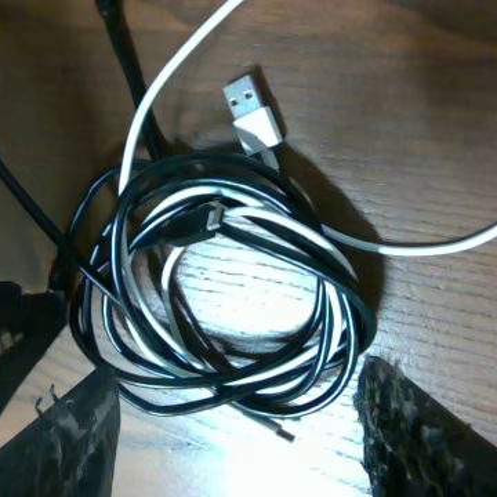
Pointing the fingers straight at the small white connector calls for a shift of one centimetre right and five centimetres up.
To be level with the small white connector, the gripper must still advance nine centimetres.
